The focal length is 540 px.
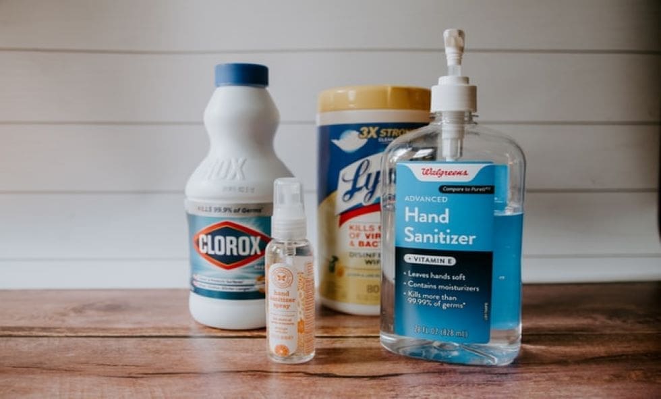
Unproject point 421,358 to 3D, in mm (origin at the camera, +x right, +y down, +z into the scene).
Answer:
(89, 157, 533)

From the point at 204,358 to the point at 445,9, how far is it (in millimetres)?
569

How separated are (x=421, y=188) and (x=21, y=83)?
615 mm

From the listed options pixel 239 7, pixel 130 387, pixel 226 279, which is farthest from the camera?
pixel 239 7

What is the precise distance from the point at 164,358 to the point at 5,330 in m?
0.22

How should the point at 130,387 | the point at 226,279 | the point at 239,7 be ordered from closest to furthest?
the point at 130,387
the point at 226,279
the point at 239,7

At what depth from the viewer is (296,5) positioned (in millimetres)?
774

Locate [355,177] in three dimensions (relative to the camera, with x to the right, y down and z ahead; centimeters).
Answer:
(3, -3, 64)

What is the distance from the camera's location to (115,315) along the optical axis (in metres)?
0.67

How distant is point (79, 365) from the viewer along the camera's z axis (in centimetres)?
52

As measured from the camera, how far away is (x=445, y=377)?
1.62ft

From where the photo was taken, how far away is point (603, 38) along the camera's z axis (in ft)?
2.57

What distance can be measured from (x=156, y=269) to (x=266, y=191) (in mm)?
335

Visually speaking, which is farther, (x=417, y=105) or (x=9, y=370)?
(x=417, y=105)

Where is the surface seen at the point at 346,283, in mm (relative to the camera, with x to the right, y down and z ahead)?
(19, 102, 656)

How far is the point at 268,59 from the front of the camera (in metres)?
0.78

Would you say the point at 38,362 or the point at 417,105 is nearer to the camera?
the point at 38,362

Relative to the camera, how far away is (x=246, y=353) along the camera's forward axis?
54 centimetres

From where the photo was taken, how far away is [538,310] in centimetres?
70

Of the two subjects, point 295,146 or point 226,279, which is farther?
point 295,146

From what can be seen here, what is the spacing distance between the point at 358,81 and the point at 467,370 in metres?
0.44

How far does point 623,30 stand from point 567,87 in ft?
0.37

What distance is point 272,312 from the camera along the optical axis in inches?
20.4
